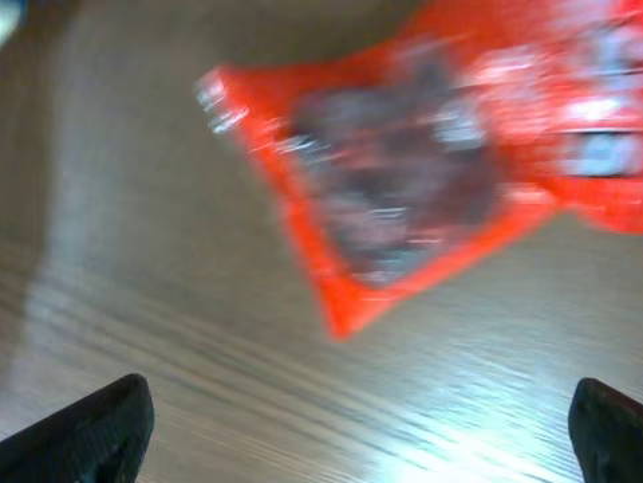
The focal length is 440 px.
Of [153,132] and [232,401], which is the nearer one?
[153,132]

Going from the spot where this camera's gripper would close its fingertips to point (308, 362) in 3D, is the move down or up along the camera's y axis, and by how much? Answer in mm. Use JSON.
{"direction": "down", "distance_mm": 24}

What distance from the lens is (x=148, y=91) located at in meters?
0.194

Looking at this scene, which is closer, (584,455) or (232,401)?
(584,455)

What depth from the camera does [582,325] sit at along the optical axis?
0.612ft

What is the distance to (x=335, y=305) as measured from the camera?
20.0 cm

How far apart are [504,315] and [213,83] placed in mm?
163

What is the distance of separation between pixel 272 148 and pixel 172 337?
0.106m

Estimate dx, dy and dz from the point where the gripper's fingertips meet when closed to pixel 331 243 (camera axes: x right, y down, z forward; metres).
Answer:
(-0.003, -0.034, 0.099)

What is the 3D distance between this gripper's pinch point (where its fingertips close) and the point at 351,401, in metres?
0.126

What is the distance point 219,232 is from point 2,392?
0.151m

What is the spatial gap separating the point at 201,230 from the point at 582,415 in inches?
6.54

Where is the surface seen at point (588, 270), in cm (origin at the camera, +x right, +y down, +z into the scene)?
(11.7, 1.3, 18.1)

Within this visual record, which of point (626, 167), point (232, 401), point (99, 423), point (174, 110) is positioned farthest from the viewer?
point (232, 401)

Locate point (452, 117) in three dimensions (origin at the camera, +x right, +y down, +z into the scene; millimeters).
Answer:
(54, -51, 174)

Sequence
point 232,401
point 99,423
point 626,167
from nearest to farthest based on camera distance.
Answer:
point 99,423 → point 626,167 → point 232,401

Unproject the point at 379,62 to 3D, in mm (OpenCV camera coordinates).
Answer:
(24, -73, 174)

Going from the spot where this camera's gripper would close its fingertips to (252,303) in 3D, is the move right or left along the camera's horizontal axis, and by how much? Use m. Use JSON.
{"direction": "left", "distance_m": 0.040}

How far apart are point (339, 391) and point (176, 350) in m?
0.083

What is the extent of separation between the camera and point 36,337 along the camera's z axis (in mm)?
230

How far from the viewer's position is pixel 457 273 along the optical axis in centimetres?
19.0

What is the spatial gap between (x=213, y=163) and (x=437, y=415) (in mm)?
158

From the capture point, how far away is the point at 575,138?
16.4cm

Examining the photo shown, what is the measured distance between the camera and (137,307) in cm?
21.8

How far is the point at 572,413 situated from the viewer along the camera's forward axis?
90mm

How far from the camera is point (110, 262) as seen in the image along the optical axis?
215mm

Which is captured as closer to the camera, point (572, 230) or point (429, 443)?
point (572, 230)
